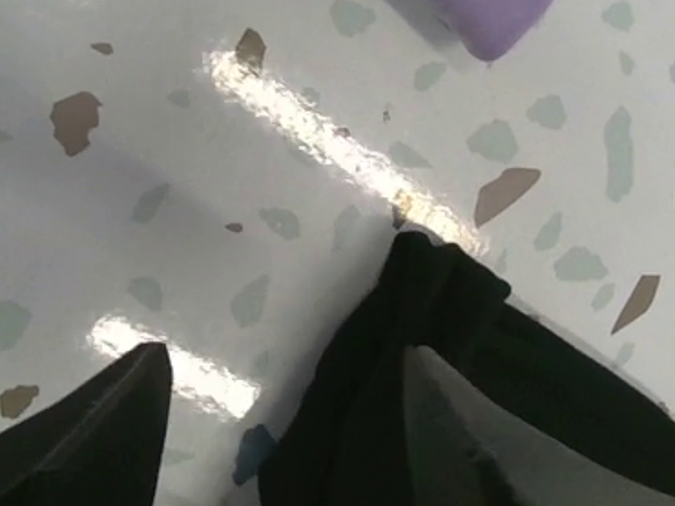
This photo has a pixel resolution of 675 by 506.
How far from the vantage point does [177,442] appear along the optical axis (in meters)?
0.220

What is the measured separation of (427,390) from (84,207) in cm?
11.8

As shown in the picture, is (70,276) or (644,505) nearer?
(644,505)

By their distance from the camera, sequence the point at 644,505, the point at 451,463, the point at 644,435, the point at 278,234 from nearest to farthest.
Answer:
the point at 644,505 → the point at 451,463 → the point at 278,234 → the point at 644,435

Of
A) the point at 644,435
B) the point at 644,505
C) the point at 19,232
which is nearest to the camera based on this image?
the point at 644,505

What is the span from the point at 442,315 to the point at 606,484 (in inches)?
5.92

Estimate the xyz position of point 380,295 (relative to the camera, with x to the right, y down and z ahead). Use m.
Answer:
(0.014, 0.013, 0.227)

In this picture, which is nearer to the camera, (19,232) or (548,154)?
(19,232)

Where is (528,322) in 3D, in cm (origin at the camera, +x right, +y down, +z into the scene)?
(6.6, 2.4, 24.7)

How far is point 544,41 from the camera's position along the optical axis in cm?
22.1

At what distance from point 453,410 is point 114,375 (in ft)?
0.186

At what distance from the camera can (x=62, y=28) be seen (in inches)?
7.00

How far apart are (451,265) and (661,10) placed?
10.8 cm

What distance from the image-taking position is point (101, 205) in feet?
0.633

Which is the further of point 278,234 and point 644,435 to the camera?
point 644,435

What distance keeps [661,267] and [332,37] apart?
15.0 cm

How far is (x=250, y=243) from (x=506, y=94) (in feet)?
0.302

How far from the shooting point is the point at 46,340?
0.198 meters

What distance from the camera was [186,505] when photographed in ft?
0.743

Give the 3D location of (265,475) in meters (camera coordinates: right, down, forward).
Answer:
(-0.023, 0.072, 0.232)

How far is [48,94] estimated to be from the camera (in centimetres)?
18.1

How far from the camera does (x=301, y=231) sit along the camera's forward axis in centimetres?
21.3

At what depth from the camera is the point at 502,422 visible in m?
0.099
